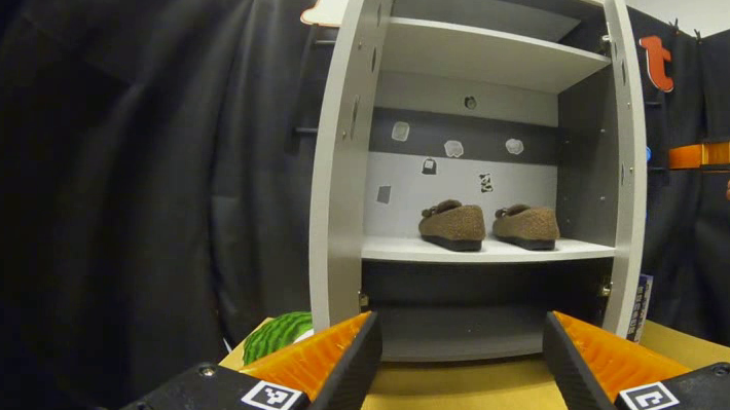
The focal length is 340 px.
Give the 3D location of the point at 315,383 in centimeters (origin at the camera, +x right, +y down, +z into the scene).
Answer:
(-2.2, 6.8, 9.7)

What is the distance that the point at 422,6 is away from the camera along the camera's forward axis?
655 millimetres

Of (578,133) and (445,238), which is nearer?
(445,238)

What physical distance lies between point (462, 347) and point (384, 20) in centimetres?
61.0

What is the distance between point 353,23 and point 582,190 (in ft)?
2.019

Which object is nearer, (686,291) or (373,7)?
(373,7)

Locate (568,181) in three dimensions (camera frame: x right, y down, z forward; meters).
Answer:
(0.470, -0.056, 0.659)

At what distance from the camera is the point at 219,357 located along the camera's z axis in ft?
2.324

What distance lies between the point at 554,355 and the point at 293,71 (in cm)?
90.8

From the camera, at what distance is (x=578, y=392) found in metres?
0.077

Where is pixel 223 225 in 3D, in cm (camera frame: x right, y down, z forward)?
(-36.4, 6.5, 78.0)

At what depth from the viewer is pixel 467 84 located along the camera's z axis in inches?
28.35

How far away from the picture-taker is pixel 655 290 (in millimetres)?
669

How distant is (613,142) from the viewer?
48.1 centimetres

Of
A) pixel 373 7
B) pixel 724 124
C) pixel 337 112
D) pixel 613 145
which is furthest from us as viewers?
pixel 724 124

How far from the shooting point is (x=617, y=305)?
1.318 feet

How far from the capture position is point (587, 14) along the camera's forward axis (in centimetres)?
50.9

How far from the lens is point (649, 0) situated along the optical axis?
3.170ft

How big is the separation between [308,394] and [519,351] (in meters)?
0.488

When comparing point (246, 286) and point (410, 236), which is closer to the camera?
point (410, 236)

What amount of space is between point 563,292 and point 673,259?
0.469 metres

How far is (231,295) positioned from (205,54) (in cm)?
66.0

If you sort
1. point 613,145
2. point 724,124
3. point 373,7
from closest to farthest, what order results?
point 373,7 → point 613,145 → point 724,124
